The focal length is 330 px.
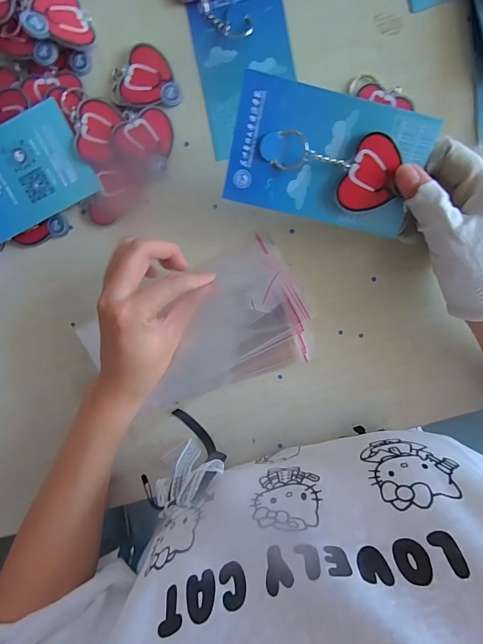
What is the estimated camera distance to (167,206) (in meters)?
0.300

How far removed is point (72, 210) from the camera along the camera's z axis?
29.9 cm

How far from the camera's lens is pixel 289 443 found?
0.317 meters

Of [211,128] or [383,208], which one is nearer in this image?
[383,208]

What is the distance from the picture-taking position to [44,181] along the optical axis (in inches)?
11.07

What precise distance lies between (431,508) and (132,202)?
1.023ft

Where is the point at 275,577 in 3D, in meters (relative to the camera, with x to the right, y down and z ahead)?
(0.018, 0.131, 0.171)

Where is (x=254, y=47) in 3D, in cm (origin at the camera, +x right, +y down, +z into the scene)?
(1.1, -23.1, 27.9)

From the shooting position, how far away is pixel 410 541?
0.173 m

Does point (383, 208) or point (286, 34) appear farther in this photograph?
point (286, 34)

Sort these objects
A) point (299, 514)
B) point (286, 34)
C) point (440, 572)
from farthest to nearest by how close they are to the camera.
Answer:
point (286, 34) → point (299, 514) → point (440, 572)

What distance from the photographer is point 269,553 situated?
0.590 feet

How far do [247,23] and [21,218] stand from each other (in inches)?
9.90

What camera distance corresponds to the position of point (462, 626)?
5.43 inches

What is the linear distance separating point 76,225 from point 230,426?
9.24 inches

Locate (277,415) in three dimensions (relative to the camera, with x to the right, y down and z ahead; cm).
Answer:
(3.5, 9.0, 31.7)

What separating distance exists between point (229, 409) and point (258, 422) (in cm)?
3.0

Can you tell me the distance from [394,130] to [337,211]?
61 millimetres

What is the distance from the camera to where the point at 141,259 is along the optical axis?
0.236 meters

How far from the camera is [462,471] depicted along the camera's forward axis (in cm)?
19.4

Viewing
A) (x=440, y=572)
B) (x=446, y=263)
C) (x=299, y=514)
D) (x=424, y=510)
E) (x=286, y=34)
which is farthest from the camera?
(x=286, y=34)

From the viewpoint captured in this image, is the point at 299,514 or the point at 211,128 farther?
the point at 211,128

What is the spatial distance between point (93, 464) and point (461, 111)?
0.420m
